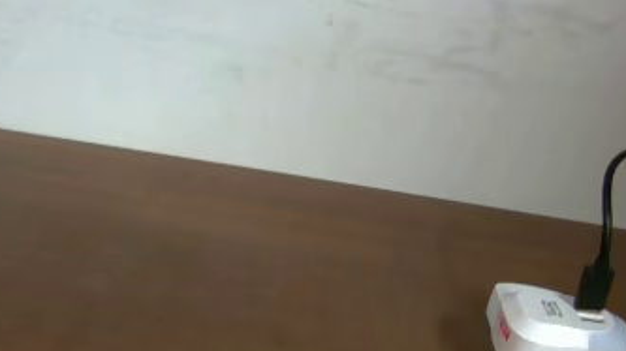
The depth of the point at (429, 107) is 61.0 cm.
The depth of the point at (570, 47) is 58.5 cm.
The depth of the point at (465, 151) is 62.5 cm.
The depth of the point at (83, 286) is 40.4 cm.
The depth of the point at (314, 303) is 43.6 cm.
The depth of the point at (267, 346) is 38.2 cm.
